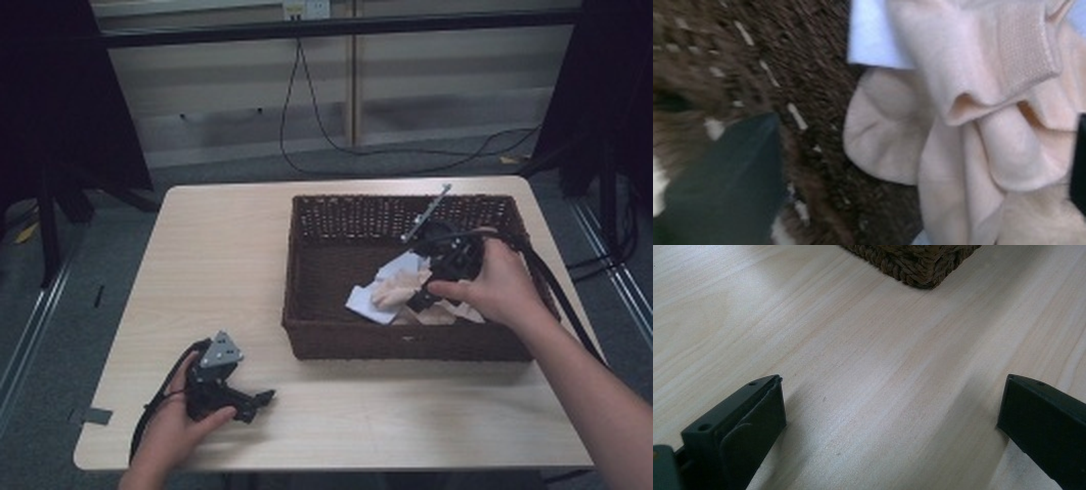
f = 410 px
Camera-to-pixel (1066,129) range, in m?
0.164

Let me know the depth of pixel (809,88). Measure in m.
0.214

What distance separates pixel (965,203) from the camera, in m?
0.175

Tell me the distance from the viewpoint to pixel (954,223). Measure in m.
0.176

Please report the distance between the lens and pixel (909,0). Measure in m.
0.180

At what distance from the camera does pixel (878,38) appear, in m?
0.193

i need the depth for pixel (773,71)
Measure in m.
0.217

